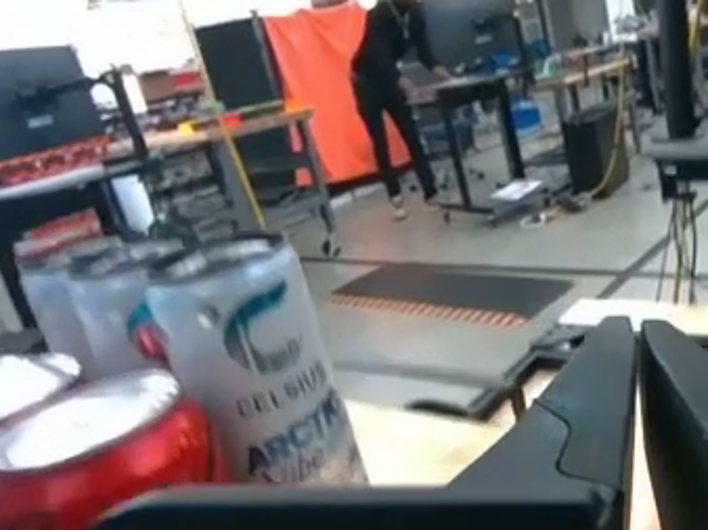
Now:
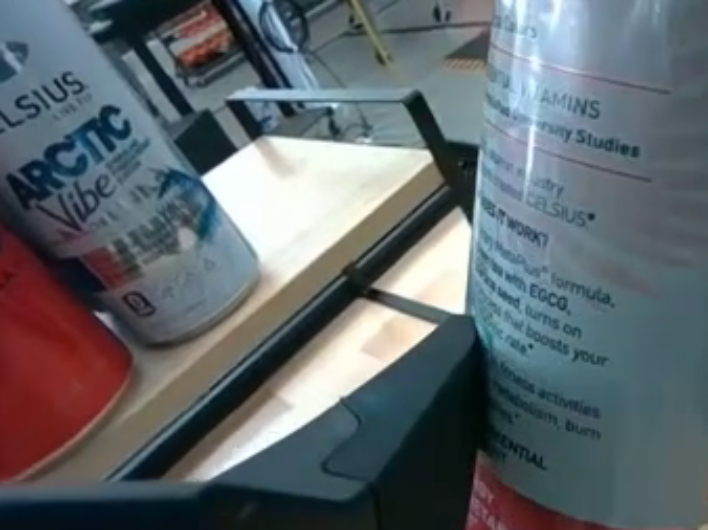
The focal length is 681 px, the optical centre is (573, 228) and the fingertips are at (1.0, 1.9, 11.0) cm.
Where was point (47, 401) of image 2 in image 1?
out of view
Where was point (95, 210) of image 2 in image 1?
[305, 478]
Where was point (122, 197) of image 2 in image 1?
[325, 469]
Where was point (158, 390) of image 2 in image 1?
out of view
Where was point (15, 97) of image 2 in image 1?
[285, 382]
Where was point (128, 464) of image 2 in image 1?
out of view
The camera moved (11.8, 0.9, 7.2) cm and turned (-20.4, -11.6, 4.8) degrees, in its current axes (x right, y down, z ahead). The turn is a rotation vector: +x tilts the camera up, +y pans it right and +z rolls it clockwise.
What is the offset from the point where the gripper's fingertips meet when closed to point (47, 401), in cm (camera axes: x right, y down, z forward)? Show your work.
In image 1: out of view, so can't triangulate
Depth by eye ≈ 21.4 cm
Right of the camera ≈ -16.8 cm
Down from the camera ≈ 5.5 cm
Offset = (right, down, depth) − fingertips = (-16.8, 5.5, 21.4) − (1.0, 1.9, 11.0) = (-17.8, 3.6, 10.4) cm
Would the fingertips close on that exact spot? no
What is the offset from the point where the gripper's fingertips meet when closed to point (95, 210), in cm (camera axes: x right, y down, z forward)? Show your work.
In image 1: (305, 478)
Lens distortion: small
With the camera's turn undone = (305, 478) rotated by (20.4, 11.6, -4.8) degrees = (476, 232)
Shift in x = 476 − 95 = 381 px
Pixels from centre = 476 − 573 = -97 px
Depth = (focal length × move right − pixels from centre × move ahead) / shift = (681 × 11.8 − (-97) × 7.2) / 381 = (8035.8 − (-698.4)) / 381 = 8734.2 / 381 = 22.9 cm
Right of the camera ≈ -16.3 cm
Down from the camera ≈ -0.6 cm
Offset = (right, down, depth) − fingertips = (-16.3, -0.6, 22.9) − (1.0, 1.9, 11.0) = (-17.3, -2.5, 11.9) cm
Would the fingertips close on that exact spot? no
